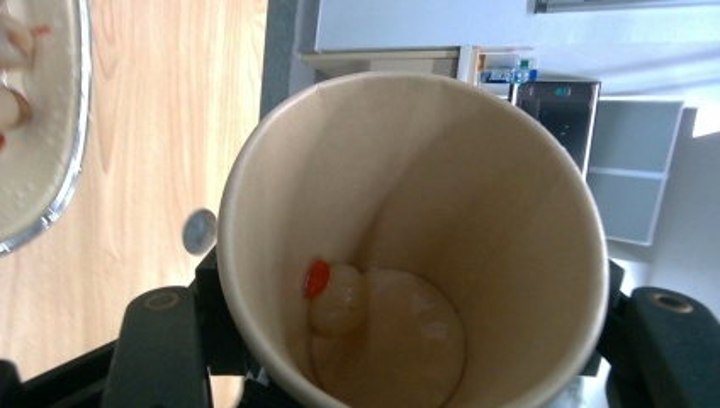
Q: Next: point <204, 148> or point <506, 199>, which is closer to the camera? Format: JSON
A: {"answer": "point <506, 199>"}
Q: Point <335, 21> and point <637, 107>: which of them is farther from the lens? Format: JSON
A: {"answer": "point <637, 107>"}
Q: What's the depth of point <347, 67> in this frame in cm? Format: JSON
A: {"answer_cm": 163.0}
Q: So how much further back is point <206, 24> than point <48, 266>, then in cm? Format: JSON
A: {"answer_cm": 9.8}
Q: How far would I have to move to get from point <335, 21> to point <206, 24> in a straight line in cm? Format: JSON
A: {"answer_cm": 128.8}
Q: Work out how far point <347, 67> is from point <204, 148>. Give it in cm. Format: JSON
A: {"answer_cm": 137.0}
